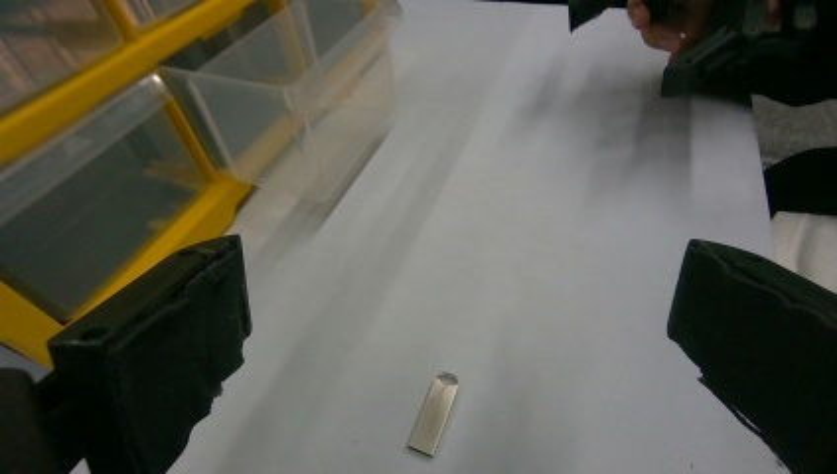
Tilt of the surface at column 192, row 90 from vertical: 1°
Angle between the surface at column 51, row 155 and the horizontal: 57°
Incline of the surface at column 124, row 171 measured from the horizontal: 88°
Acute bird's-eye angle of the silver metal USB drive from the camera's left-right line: 69°
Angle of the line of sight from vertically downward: 41°
